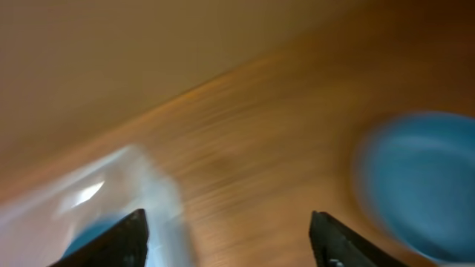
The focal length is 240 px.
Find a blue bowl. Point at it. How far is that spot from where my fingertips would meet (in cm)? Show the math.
Where the fingertips would meet: pixel (234, 221), depth: about 9.5 cm
Blue bowl: pixel (418, 162), depth: about 36.5 cm
Forward = object depth - fingertip depth = 36.5 - 9.5 = 27.0 cm
Right of the fingertips: about 28.0 cm
Down from the fingertips: about 1.0 cm
Distance = sqrt(forward^2 + right^2 + down^2) = sqrt(27.0^2 + 28.0^2 + 1.0^2) = 38.9 cm
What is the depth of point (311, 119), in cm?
43.4
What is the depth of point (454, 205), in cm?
33.4
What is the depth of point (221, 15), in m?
0.41
